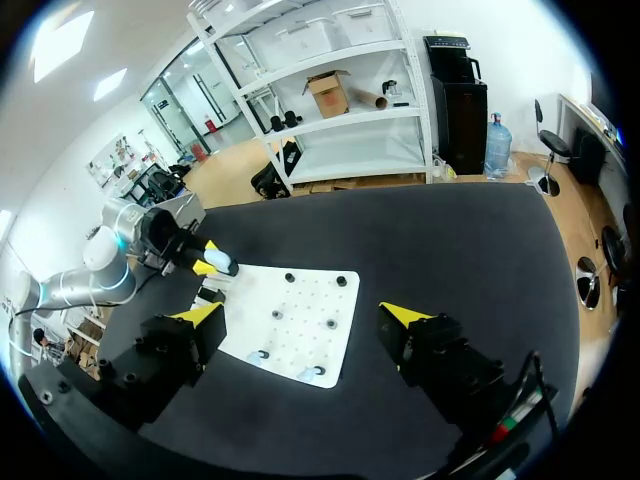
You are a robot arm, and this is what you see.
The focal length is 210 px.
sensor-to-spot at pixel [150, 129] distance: 118.7 inches
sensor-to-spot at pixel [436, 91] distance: 40.5 inches
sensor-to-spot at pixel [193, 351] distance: 2.6 inches
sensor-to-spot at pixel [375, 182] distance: 59.5 inches
